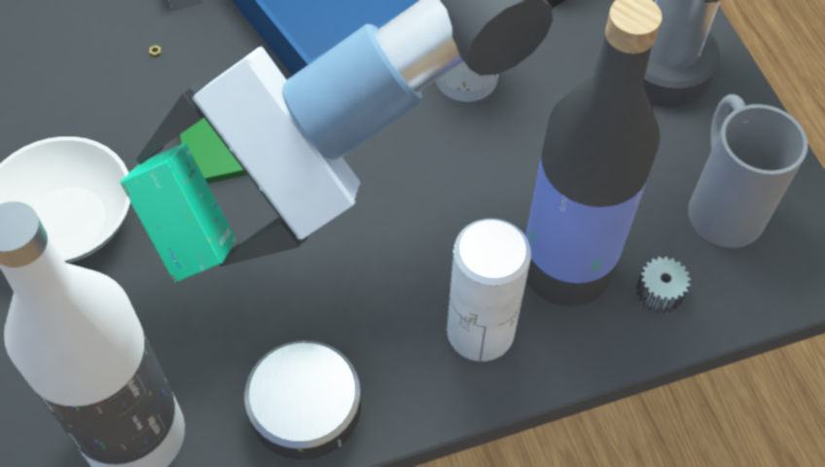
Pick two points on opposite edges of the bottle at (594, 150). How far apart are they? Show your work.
Physical size ≈ 7.3 cm
Edge pixels: (545, 140), (653, 162)
Size in the image = √((653 − 545)² + (162 − 140)²) = 110 px
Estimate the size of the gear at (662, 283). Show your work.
Physical size ≈ 4.3 cm
Edge pixels: (650, 309), (674, 262)
Size in the image = √((674 − 650)² + (309 − 262)²) = 53 px
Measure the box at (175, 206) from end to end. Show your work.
Physical size ≈ 8.7 cm
Edge pixels: (151, 159), (208, 268)
Size in the image = √((208 − 151)² + (268 − 159)²) = 123 px
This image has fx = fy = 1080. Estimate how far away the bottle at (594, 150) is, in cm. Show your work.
Depth = focal length × physical size ÷ size in the image = 1080 × 7.3 ÷ 110 = 71.7 cm
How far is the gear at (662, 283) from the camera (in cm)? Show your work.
Depth = focal length × physical size ÷ size in the image = 1080 × 4.3 ÷ 53 = 87.6 cm
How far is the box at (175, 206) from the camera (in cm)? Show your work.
Depth = focal length × physical size ÷ size in the image = 1080 × 8.7 ÷ 123 = 76.4 cm
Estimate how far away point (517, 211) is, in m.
0.91
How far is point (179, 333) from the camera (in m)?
0.85
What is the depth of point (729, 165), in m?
0.82
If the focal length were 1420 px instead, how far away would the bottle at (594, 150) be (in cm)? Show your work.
Depth = focal length × physical size ÷ size in the image = 1420 × 7.3 ÷ 110 = 94.2 cm
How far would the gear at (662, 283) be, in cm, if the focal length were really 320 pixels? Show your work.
Depth = focal length × physical size ÷ size in the image = 320 × 4.3 ÷ 53 = 26.0 cm
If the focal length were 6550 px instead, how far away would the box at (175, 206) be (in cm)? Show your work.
Depth = focal length × physical size ÷ size in the image = 6550 × 8.7 ÷ 123 = 463.3 cm
